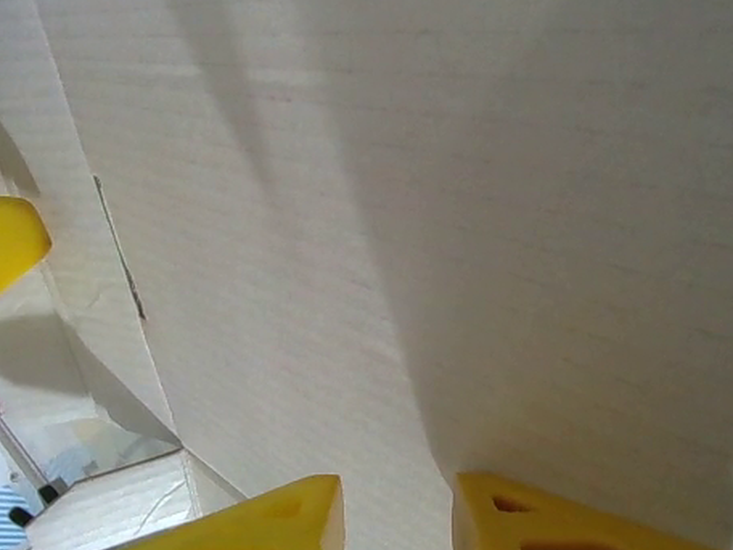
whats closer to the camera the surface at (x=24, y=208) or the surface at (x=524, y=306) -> the surface at (x=524, y=306)
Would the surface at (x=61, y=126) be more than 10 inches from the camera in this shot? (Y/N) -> N
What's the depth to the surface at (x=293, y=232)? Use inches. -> around 4 inches
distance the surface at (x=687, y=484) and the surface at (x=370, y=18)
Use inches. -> around 2 inches
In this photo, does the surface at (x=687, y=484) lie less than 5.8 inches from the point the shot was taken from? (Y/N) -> Y
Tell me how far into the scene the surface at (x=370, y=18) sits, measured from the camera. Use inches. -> around 3 inches
